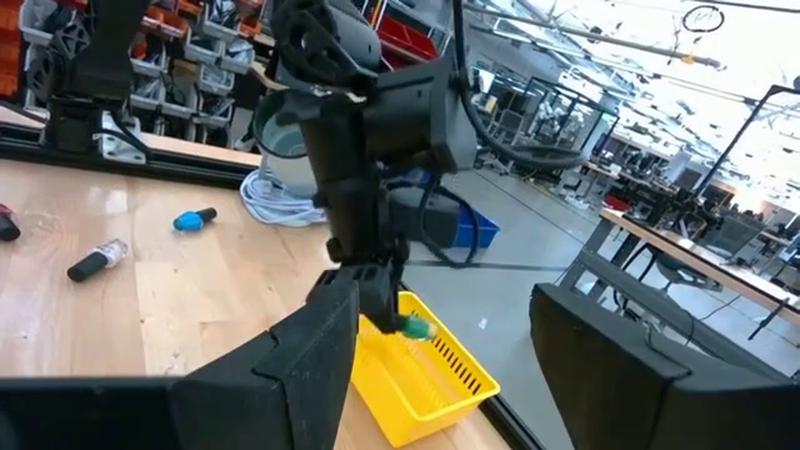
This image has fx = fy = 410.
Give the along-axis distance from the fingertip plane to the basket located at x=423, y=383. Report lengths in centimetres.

24.7cm.

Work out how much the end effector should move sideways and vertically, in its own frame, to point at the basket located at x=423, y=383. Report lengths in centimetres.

1.2cm right / 24.8cm down.

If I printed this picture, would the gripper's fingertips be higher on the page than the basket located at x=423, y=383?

Yes.

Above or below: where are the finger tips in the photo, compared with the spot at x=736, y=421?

Above.

